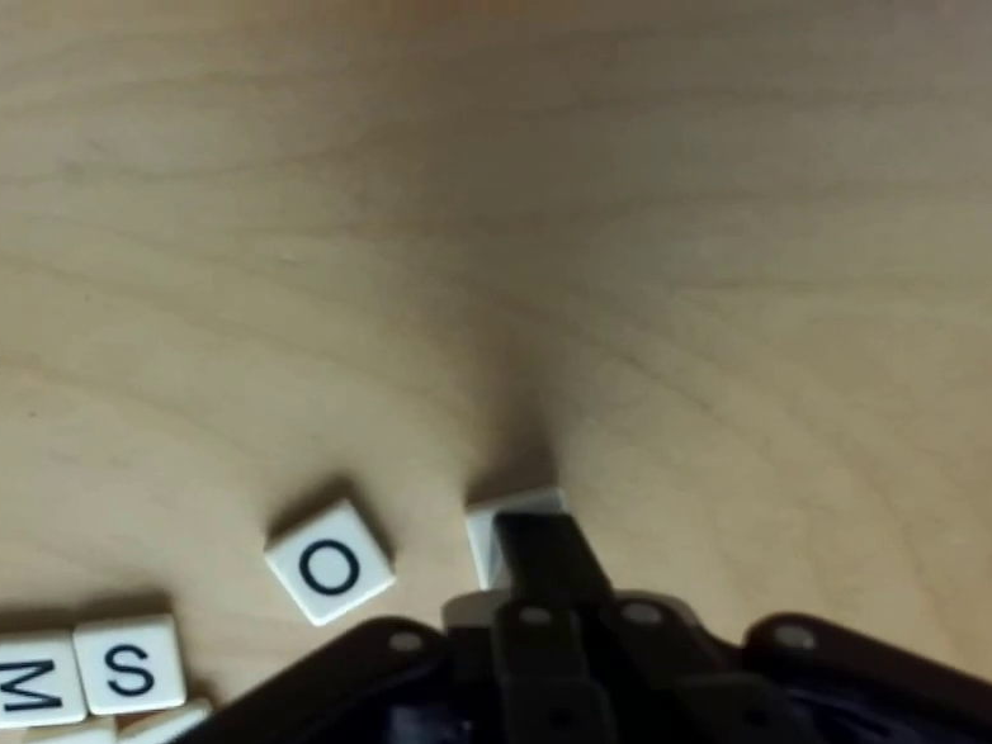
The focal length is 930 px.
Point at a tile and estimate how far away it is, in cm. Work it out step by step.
Pixel: (330, 565)
Edges: (288, 593), (372, 538)
Size in the image = √((372 − 288)² + (593 − 538)²) = 100 px
True size ≈ 1.9 cm
Depth = focal length × true size ÷ size in the image = 930 × 1.9 ÷ 100 = 17.7 cm
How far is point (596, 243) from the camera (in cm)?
15.8
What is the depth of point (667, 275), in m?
0.160
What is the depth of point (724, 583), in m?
0.180
